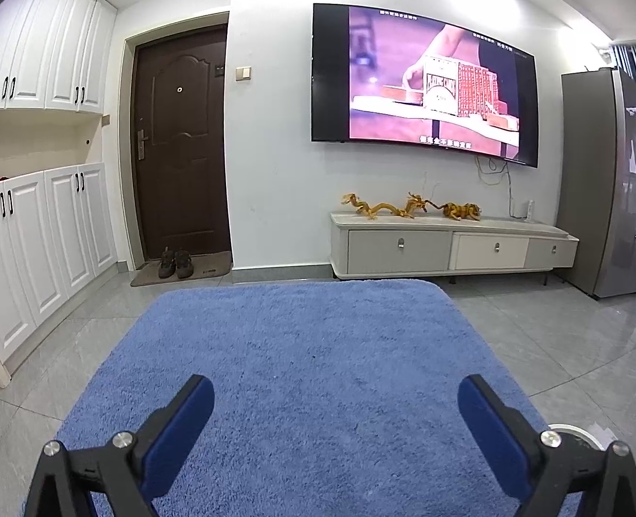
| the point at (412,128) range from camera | 1.49 m. |
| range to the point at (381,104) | 1.44 m. |
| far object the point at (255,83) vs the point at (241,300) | The point at (255,83). |
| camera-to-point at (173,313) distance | 0.49 m. |
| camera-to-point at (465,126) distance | 1.50 m. |
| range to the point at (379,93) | 1.41 m. |
